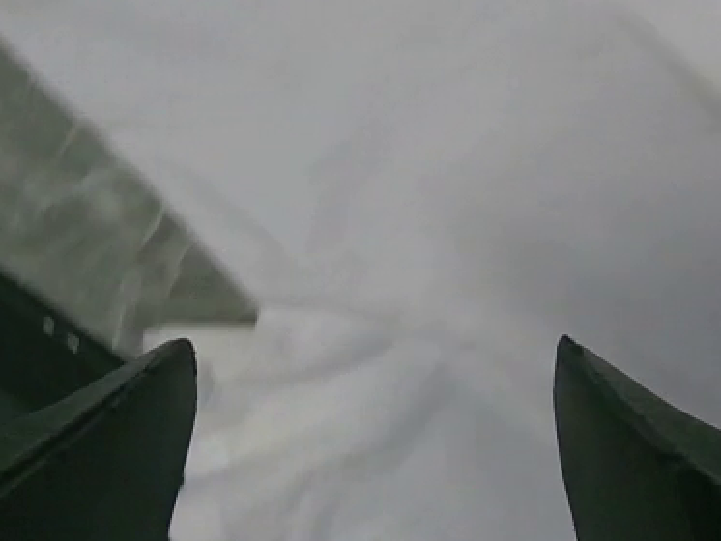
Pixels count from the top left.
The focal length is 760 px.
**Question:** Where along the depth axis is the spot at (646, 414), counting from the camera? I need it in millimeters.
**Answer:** The spot at (646, 414) has a depth from the camera of 101 millimeters.

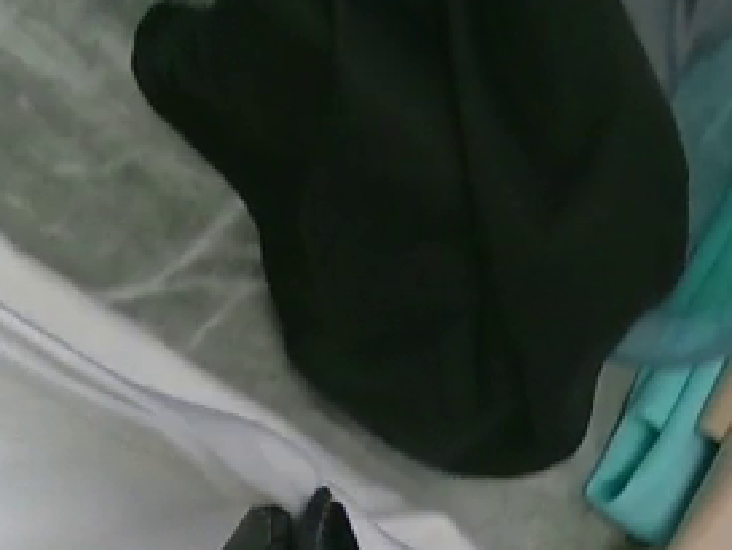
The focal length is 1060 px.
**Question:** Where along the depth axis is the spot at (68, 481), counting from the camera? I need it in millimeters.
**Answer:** The spot at (68, 481) has a depth from the camera of 234 millimeters.

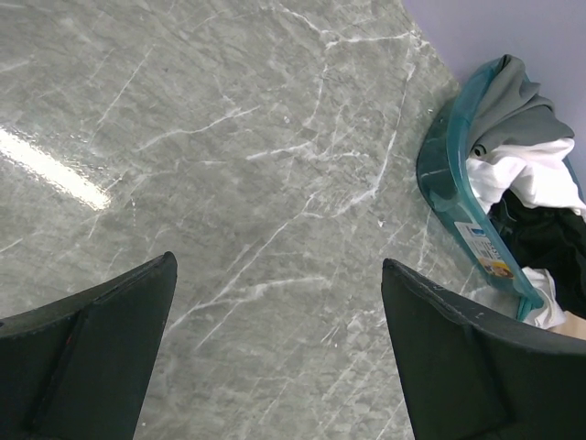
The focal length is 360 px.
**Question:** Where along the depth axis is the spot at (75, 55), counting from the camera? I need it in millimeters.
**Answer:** The spot at (75, 55) has a depth from the camera of 276 millimeters.

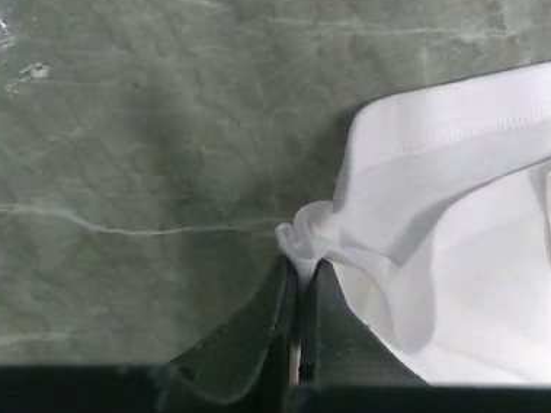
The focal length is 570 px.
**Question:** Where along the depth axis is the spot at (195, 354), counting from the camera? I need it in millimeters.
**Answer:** The spot at (195, 354) has a depth from the camera of 87 millimeters.

